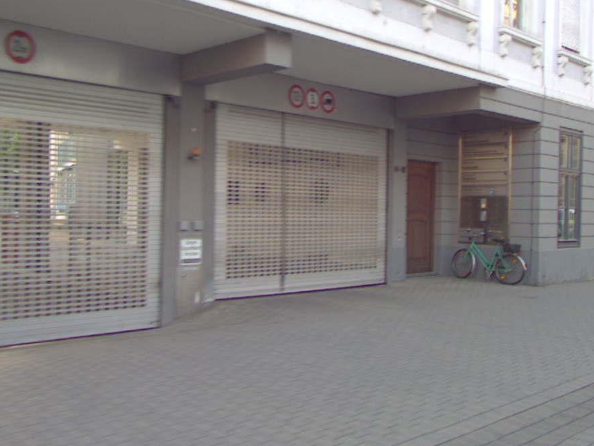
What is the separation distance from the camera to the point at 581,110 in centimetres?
1575

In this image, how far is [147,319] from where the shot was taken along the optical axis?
9.65 metres

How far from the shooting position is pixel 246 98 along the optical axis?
428 inches

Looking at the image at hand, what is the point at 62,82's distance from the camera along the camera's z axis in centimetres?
858

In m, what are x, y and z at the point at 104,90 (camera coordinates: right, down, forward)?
(-2.68, -1.78, 9.05)

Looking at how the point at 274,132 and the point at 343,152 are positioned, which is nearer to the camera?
the point at 274,132

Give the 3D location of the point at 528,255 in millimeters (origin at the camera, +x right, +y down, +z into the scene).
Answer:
(4754, 656, 14751)

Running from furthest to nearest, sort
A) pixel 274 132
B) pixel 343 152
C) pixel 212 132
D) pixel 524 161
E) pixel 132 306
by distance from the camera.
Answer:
pixel 524 161 > pixel 343 152 > pixel 274 132 > pixel 212 132 > pixel 132 306

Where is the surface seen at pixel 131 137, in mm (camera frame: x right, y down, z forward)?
(-2375, -1176, 9346)

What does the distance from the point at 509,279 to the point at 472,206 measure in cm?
179

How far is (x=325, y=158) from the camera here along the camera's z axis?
12426 millimetres

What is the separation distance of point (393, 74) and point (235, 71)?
142 inches

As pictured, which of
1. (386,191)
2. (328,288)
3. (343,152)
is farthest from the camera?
(343,152)

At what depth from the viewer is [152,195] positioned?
965cm

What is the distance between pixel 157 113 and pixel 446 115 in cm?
797

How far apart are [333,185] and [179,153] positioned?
3.61 m

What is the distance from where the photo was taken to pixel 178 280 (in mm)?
9944

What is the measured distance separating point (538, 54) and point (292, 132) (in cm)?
571

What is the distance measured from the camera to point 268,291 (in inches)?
450

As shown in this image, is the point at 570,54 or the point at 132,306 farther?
the point at 570,54

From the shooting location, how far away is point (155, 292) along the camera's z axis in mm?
9742

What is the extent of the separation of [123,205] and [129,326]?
1691 millimetres

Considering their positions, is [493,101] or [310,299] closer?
[310,299]
